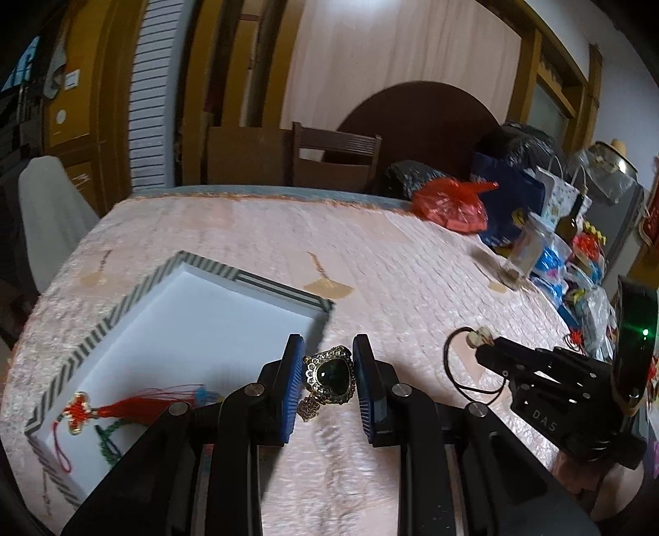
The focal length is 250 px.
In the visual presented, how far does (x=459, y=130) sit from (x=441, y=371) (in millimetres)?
1378

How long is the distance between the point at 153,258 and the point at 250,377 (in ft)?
0.886

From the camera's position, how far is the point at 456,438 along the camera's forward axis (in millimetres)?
62

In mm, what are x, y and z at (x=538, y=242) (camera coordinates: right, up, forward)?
(453, 75, 409)

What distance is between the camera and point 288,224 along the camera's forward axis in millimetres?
500

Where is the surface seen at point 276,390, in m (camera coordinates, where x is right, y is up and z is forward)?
(-0.019, -0.039, 0.080)

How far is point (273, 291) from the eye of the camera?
306mm

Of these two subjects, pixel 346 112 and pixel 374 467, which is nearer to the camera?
pixel 374 467

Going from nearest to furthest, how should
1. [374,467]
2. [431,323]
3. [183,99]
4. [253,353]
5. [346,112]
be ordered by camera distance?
[374,467] → [253,353] → [431,323] → [183,99] → [346,112]

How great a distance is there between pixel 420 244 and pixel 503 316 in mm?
246

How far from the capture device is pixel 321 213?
571 mm

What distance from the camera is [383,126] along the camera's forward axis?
3.496 feet

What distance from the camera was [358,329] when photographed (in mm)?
317

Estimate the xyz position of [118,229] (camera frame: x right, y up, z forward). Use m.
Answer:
(-0.434, 0.097, 0.380)

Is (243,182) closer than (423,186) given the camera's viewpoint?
No

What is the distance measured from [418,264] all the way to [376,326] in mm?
211

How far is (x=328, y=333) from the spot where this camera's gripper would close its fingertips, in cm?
17.6

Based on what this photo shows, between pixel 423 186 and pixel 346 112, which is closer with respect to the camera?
pixel 423 186

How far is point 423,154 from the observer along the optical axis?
1.158m

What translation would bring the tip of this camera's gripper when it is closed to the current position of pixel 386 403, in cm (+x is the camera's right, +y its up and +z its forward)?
(1.9, -0.7, -5.6)

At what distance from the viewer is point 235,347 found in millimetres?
258

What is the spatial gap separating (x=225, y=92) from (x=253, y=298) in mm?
953

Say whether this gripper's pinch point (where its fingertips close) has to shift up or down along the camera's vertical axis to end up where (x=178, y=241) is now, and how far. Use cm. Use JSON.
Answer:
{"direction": "up", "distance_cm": 9.8}

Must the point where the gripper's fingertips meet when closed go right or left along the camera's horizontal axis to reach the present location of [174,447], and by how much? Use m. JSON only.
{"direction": "left", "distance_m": 0.043}

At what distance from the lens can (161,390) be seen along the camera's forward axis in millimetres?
191

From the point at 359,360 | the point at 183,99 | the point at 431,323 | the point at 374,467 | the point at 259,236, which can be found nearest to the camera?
the point at 359,360

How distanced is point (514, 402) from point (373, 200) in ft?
2.270
